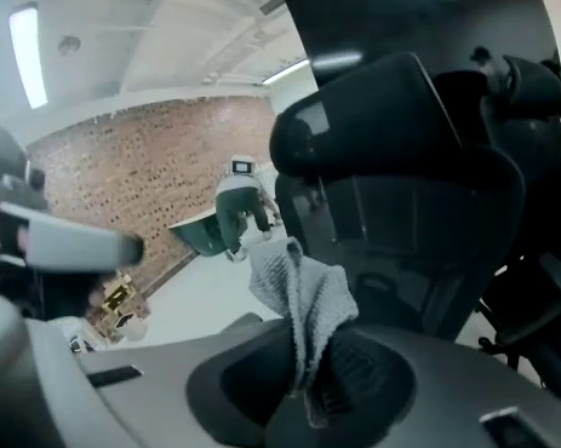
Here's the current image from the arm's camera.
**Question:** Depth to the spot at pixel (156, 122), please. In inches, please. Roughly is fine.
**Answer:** The spot at pixel (156, 122) sits about 97 in away.

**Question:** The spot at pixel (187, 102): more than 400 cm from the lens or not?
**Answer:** No.

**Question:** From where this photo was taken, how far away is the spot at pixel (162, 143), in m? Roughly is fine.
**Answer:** Roughly 2.55 m.

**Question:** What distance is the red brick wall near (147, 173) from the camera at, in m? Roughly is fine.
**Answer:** It's 2.38 m away.

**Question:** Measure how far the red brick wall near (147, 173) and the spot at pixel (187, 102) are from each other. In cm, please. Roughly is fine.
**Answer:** Roughly 152 cm in a straight line.

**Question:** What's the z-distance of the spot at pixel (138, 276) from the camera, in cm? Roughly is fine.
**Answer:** The camera is 219 cm from the spot at pixel (138, 276).

